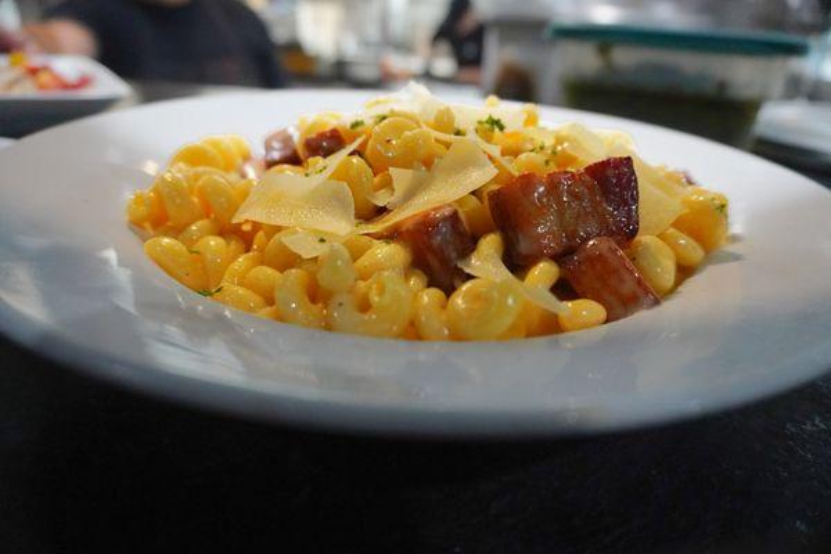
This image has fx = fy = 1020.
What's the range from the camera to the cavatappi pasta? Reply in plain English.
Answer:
Looks like 24.4 centimeters.
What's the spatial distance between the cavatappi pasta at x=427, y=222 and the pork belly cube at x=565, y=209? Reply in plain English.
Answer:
Around 3.5 centimeters, point to point.
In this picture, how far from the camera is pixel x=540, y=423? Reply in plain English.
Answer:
Looks like 17.9 centimeters.
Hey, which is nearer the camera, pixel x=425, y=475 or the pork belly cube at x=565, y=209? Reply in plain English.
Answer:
Pretty sure it's pixel x=425, y=475.
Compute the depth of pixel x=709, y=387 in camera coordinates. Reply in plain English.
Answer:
The camera is 18.7 centimeters from pixel x=709, y=387.
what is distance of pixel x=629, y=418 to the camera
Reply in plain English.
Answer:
I'd say 18.2 centimeters.
